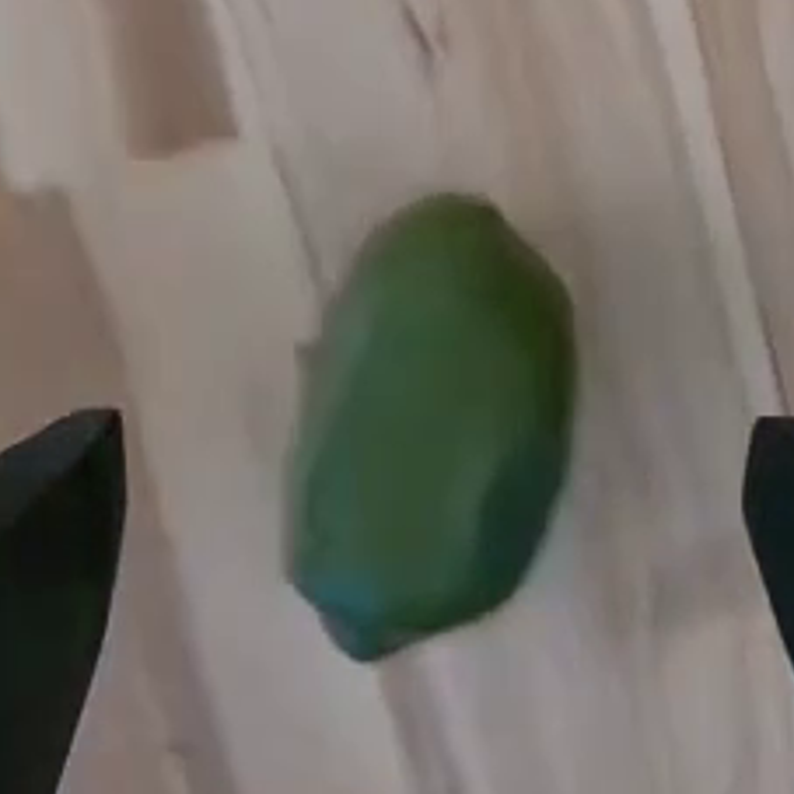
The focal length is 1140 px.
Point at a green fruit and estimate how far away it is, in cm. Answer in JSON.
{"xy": [438, 390], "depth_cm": 17.5}
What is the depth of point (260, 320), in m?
0.22
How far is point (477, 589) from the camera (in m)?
0.18
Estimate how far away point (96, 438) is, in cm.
9.9
